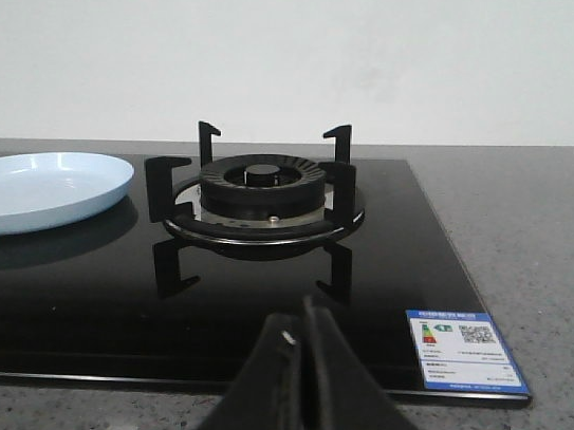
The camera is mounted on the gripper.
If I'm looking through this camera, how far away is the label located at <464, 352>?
The distance between the lens and the label located at <464, 352> is 26.1 centimeters.
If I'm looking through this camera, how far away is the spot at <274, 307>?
The distance between the lens and the spot at <274, 307> is 30.0 centimeters.
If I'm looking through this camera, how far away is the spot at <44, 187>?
The distance between the lens and the spot at <44, 187> is 50.7 centimeters.
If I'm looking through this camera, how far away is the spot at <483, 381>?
The distance between the lens and the spot at <483, 381> is 24.1 centimeters.
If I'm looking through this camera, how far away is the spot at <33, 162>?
The distance between the lens and the spot at <33, 162> is 53.6 centimeters.
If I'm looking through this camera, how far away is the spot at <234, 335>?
The distance between the lens and the spot at <234, 335> is 27.6 centimeters.
